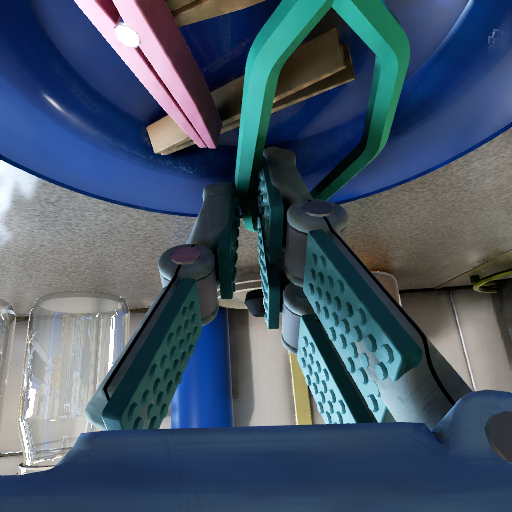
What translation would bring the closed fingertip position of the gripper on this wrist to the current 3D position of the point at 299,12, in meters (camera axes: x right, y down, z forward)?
(0.011, -0.035, -0.060)

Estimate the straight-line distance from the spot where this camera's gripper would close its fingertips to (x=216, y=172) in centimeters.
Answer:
3.5

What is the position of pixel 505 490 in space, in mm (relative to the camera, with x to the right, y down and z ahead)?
(24, 22, 34)

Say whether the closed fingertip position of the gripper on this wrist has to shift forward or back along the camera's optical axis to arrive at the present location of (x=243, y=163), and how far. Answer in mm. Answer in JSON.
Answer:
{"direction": "back", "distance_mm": 18}

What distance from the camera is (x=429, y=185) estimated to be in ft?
0.675

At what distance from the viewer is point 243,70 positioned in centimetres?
11.3

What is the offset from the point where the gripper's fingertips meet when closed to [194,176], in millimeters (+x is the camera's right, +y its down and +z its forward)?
(-23, -22, 21)

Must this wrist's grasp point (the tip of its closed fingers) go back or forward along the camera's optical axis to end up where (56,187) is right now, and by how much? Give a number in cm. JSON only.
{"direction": "forward", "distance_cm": 4.8}

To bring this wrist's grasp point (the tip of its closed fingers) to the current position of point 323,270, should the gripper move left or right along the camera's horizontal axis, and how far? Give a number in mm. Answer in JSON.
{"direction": "right", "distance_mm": 17}

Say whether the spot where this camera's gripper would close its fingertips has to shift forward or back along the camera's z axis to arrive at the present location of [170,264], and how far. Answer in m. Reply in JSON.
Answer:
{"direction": "back", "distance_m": 0.038}

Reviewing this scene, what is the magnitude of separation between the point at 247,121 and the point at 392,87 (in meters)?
0.038

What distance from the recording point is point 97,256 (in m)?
0.272

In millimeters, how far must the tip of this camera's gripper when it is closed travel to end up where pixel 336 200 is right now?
61

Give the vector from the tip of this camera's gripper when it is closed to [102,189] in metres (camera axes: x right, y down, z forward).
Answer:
(-0.060, -0.016, 0.018)

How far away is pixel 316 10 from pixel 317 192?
0.079m

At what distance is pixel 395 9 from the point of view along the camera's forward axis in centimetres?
9.8

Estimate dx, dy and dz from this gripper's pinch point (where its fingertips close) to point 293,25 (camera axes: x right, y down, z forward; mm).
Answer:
(10, -34, -58)

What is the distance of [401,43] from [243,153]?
0.157 feet

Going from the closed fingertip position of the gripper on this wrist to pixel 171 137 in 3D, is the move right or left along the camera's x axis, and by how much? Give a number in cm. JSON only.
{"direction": "left", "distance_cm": 2.7}

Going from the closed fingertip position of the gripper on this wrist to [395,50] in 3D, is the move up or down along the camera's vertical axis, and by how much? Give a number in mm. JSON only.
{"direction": "up", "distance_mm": 35}
